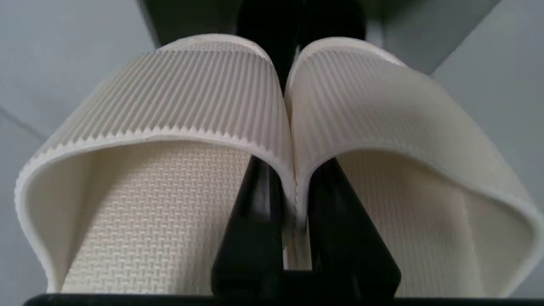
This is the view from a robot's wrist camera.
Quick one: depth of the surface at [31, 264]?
approx. 592 millimeters
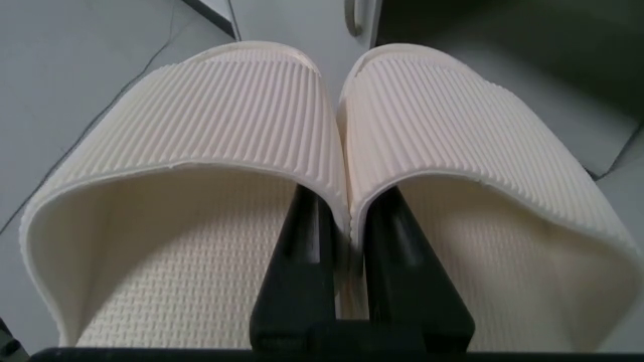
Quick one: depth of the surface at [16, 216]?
approx. 959 millimeters
